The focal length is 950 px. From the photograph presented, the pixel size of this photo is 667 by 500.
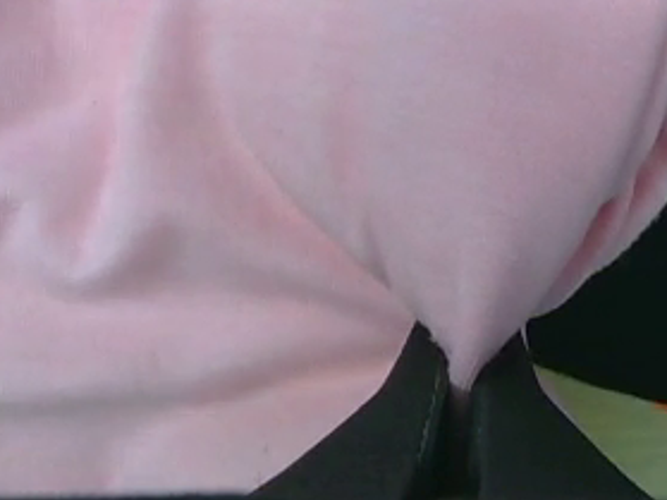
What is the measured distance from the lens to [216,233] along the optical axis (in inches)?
6.05

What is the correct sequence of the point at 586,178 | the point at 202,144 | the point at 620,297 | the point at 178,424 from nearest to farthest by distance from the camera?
the point at 586,178, the point at 202,144, the point at 178,424, the point at 620,297

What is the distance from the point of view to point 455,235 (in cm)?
11.5

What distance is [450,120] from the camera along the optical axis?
0.114m

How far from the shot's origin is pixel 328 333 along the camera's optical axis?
15.7 cm

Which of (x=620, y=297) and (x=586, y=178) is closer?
(x=586, y=178)

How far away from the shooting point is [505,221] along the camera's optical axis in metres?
0.111

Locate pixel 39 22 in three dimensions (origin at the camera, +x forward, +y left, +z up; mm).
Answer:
(163, 47, 37)

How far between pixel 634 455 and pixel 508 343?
20.9 centimetres

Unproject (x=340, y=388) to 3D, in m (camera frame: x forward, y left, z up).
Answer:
(0.159, -0.002, -0.023)

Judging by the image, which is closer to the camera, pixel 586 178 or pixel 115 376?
pixel 586 178

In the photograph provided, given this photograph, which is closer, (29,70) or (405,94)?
(405,94)

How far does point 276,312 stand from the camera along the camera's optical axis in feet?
0.521

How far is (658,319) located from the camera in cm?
27.3

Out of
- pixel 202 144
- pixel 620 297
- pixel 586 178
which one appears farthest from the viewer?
pixel 620 297

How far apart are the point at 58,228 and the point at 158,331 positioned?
0.023 meters

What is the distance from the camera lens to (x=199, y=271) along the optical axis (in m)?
0.159

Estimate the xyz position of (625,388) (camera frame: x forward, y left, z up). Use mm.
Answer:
(282, -89, -43)

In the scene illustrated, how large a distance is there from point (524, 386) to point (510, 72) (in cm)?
3.7

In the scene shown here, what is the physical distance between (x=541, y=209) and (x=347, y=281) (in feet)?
0.149

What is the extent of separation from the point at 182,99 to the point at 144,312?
0.038 meters

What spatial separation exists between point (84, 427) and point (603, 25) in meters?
0.119

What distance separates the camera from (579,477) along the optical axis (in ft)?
0.269
